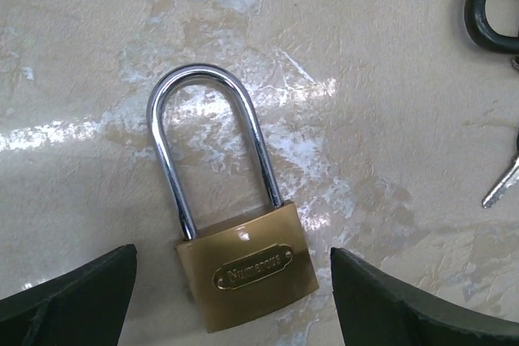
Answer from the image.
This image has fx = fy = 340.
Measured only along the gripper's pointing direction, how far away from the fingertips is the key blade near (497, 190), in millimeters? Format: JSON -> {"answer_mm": 47}
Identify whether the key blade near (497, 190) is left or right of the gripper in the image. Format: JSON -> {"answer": "right"}
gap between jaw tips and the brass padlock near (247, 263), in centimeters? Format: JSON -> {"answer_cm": 0.8}
